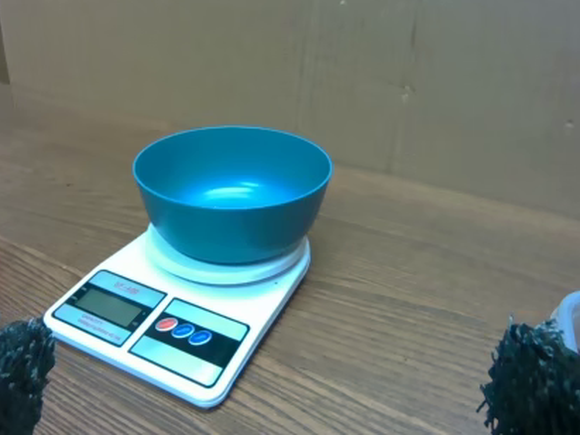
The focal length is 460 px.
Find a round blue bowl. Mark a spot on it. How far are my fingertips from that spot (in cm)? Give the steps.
Where the fingertips would meet: pixel (276, 347), depth ≈ 9.5 cm
Round blue bowl: pixel (232, 180), depth ≈ 46.9 cm
Ahead = object depth - fingertip depth = 46.9 - 9.5 = 37.4 cm
Right of the fingertips ≈ -4.6 cm
Down from the fingertips ≈ -3.3 cm
Total distance = √(ahead² + right² + down²) = √(37.4² + (-4.6)² + (-3.3)²) = 37.8 cm
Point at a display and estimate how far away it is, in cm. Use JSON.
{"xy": [103, 305], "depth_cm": 34.4}
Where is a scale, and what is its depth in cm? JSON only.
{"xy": [170, 314], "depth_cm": 33.8}
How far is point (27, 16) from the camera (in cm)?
86.5
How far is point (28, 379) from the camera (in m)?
0.086
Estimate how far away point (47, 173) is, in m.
0.587
